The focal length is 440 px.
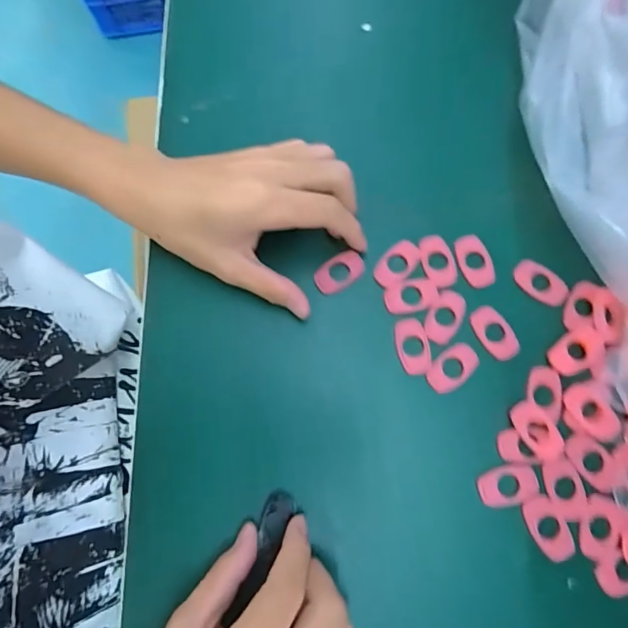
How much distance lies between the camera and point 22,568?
0.287 meters

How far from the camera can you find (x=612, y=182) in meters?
0.239

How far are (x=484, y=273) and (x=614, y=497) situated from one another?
0.466 ft

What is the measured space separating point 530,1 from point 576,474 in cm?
30.0

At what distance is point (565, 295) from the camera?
26.7 centimetres

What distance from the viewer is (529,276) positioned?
27.1 centimetres

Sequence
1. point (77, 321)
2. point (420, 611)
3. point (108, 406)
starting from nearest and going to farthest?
point (420, 611)
point (77, 321)
point (108, 406)

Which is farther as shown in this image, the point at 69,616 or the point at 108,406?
the point at 108,406

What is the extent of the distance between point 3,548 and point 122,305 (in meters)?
0.178

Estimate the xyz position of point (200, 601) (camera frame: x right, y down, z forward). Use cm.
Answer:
(-5.5, 13.9, 21.2)

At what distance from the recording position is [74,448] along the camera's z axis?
345 mm

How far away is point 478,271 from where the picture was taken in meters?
0.271

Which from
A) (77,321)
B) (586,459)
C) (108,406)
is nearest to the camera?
(586,459)

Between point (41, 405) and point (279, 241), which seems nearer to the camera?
point (279, 241)

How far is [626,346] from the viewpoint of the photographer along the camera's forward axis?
0.821ft

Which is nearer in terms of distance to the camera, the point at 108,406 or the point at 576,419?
the point at 576,419

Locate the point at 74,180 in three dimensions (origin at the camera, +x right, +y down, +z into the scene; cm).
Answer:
(-14.5, -8.1, 26.5)

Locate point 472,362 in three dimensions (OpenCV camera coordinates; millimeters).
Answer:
(93, 28, 257)

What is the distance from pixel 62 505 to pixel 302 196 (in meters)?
0.288

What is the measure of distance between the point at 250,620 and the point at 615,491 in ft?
0.664

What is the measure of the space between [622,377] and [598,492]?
66 mm

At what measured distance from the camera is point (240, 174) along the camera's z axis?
234mm

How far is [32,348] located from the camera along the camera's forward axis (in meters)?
0.296
